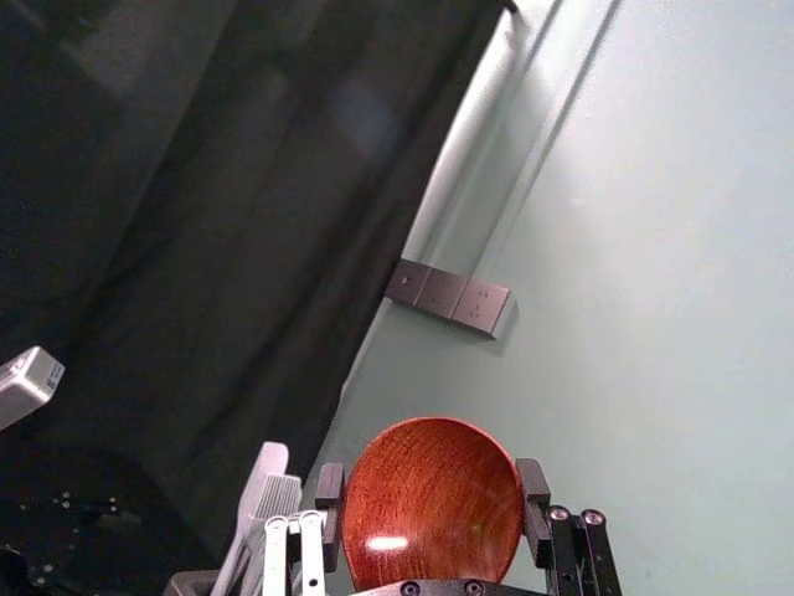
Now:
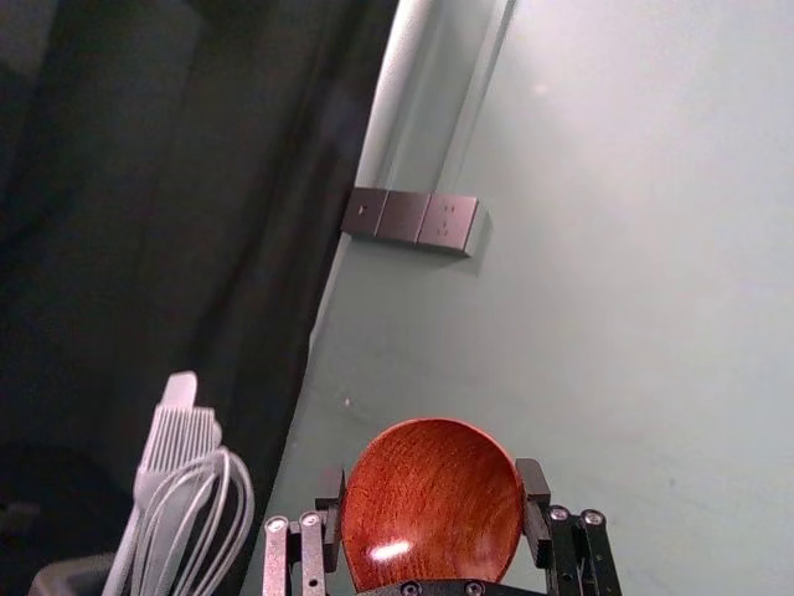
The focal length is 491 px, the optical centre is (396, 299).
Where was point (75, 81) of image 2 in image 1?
[188, 156]
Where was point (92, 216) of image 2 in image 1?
[179, 263]
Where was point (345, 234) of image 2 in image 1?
[387, 298]
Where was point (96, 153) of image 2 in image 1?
[192, 212]
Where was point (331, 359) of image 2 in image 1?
[359, 408]
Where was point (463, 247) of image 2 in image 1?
[491, 331]
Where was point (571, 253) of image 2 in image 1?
[585, 352]
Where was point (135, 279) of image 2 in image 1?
[204, 319]
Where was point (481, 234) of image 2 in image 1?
[509, 321]
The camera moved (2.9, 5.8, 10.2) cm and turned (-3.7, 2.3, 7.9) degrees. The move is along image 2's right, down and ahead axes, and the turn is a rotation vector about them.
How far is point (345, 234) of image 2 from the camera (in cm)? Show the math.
In image 1: (387, 298)
Lens distortion: small
Without the rotation = (387, 298) rotated by (3.7, -2.3, -7.9) degrees = (365, 269)
Parallax in y = 269 - 234 = 35 px
Pixels from centre = 269 - 299 = -30 px
Depth = (focal length * move down - pixels from centre * move ahead) / parallax = (491 * 5.8 - (-30) * 10.2) / 35 = (2847.8 - (-306)) / 35 = 3153.8 / 35 = 90.1 cm
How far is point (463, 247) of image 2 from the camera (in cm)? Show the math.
In image 1: (491, 331)
Lens distortion: small
Without the rotation = (491, 331) rotated by (3.7, -2.3, -7.9) degrees = (472, 287)
Parallax in y = 287 - 247 = 40 px
Pixels from centre = 287 - 299 = -12 px
Depth = (focal length * move down - pixels from centre * move ahead) / parallax = (491 * 5.8 - (-12) * 10.2) / 40 = (2847.8 - (-122.4)) / 40 = 2970.2 / 40 = 74.3 cm
